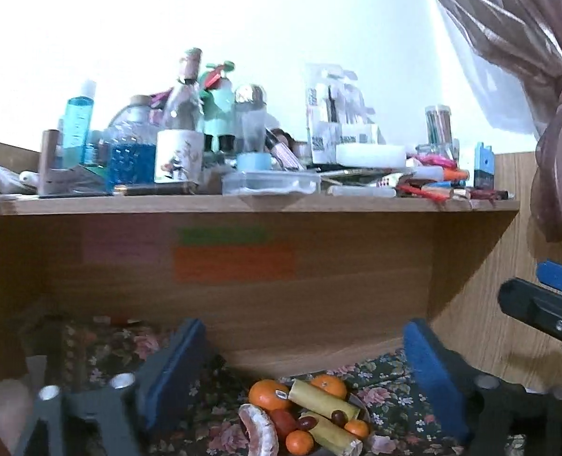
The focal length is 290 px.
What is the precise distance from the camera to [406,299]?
566mm

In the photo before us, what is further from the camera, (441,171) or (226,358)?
(226,358)

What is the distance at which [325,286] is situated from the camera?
52.1 centimetres

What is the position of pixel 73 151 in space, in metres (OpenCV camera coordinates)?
(-0.271, -0.103, 0.298)

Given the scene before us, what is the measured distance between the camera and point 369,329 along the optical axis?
553mm

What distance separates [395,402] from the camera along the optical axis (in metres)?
0.40

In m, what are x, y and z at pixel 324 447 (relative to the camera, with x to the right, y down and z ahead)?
(0.050, 0.283, 0.294)

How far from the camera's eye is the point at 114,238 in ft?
1.41

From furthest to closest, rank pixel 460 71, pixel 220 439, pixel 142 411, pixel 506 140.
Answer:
pixel 460 71 → pixel 506 140 → pixel 220 439 → pixel 142 411

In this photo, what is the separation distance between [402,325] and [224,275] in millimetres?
393

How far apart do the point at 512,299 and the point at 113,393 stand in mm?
168

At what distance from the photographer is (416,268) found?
56.4 cm

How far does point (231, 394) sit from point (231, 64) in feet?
1.74

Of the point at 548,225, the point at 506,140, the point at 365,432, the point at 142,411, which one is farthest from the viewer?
the point at 506,140

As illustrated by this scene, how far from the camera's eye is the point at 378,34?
1.681 feet

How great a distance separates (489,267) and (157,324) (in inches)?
23.41

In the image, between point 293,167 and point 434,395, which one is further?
point 293,167

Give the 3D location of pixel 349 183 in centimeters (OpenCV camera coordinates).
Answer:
(7.5, -5.0, 31.3)

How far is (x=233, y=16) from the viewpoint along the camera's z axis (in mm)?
445

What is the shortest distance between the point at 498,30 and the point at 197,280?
61.8 centimetres

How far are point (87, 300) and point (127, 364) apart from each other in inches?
6.86

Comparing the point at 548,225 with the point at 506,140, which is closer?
the point at 548,225

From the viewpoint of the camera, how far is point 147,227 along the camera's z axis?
442 millimetres
